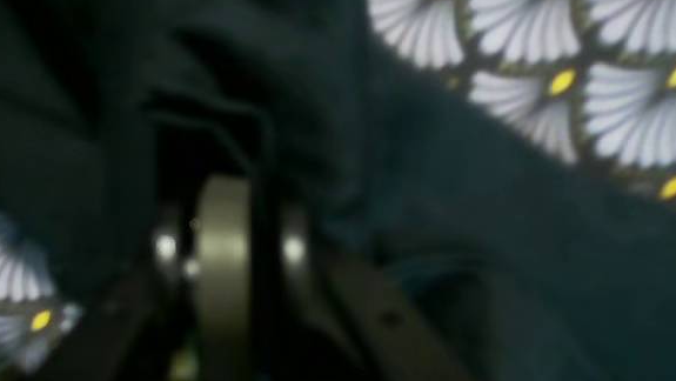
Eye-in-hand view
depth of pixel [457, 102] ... 0.167 m.
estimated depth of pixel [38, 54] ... 0.144 m.
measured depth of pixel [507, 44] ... 0.171 m.
